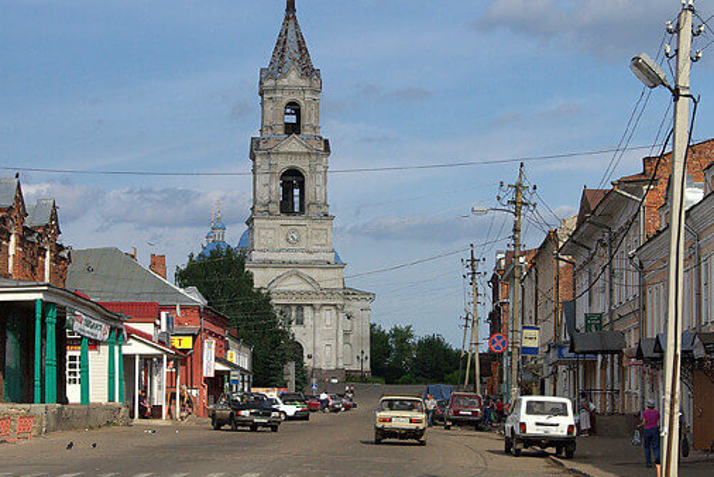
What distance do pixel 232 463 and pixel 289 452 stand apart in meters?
5.73

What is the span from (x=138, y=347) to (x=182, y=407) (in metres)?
11.5

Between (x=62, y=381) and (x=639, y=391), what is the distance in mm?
22590

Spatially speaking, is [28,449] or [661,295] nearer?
[28,449]

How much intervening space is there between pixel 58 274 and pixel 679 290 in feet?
144

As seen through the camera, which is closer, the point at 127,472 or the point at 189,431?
the point at 127,472

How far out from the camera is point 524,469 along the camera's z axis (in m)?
29.9

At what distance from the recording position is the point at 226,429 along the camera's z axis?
52.4 m

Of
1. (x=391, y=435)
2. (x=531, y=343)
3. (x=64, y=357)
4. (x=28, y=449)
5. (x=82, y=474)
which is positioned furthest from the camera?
(x=531, y=343)

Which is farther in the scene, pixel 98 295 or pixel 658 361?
pixel 98 295

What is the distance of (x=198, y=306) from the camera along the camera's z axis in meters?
76.2

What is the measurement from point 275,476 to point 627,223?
1137 inches

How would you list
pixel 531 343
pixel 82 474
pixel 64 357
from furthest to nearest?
pixel 531 343, pixel 64 357, pixel 82 474

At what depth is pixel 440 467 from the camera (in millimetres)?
29145

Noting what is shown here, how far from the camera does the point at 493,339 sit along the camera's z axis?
177ft

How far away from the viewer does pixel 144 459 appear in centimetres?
2910

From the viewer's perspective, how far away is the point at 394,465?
29.7m

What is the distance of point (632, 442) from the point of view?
3786cm

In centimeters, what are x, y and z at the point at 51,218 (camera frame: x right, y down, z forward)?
(-1319, -87, 5459)

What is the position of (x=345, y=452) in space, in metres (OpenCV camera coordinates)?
(-0.33, 5.96, 34.75)

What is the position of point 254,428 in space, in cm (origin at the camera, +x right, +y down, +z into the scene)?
(-417, 774, 5095)

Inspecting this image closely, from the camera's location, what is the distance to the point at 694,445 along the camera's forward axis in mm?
35585

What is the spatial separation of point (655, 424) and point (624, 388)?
21.4 metres
